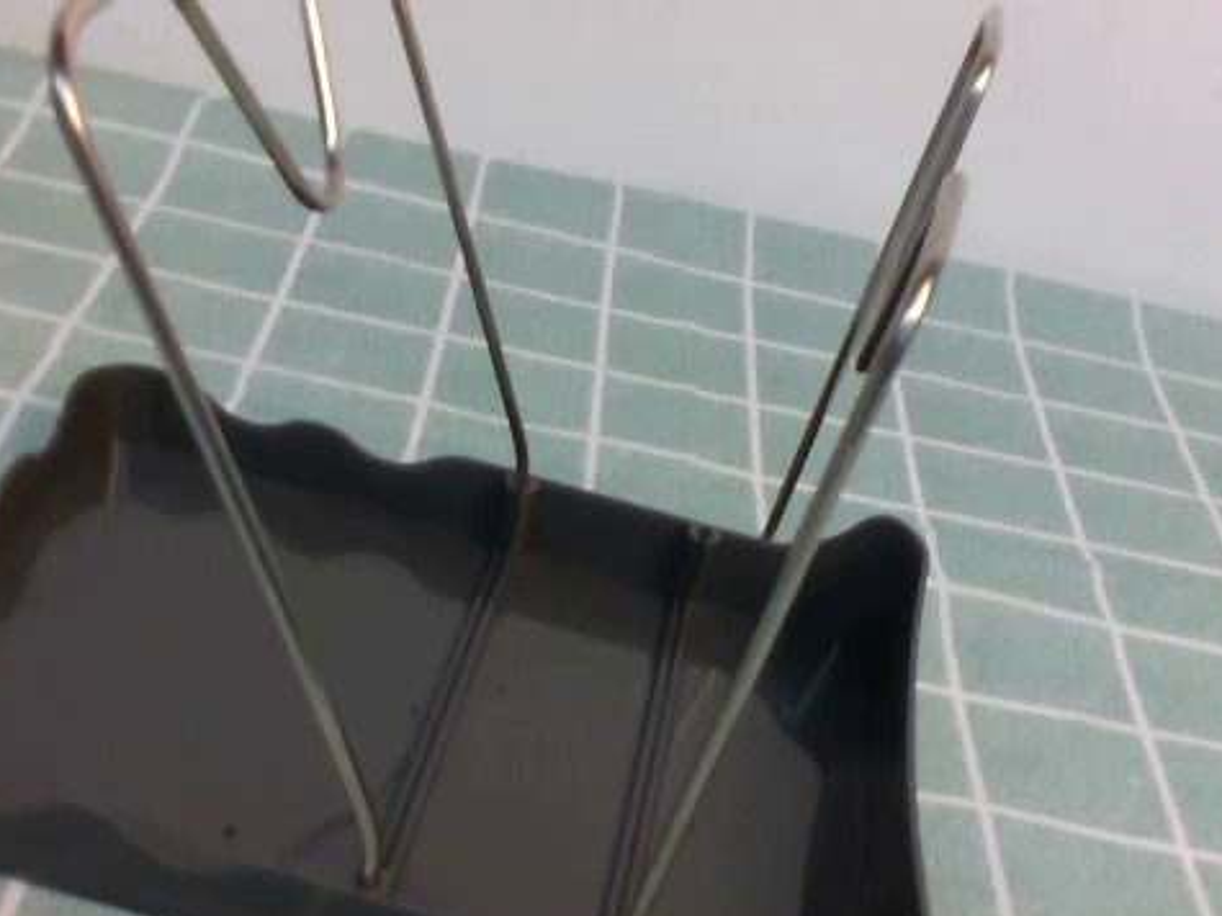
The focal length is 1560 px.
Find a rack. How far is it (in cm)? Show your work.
Position in the image: (75, 696)
Edge pixels: (0, 481), (923, 555)
Span in the image = √((923 − 0)² + (555 − 481)²) = 926 px
Physical span ≈ 22.3 cm
Distance from the camera = focal length × physical span ÷ span in the image = 1560 × 22.3 ÷ 926 = 37.6 cm
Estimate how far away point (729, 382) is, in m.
0.531
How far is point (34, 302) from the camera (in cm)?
45.6
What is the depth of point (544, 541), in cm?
42.1
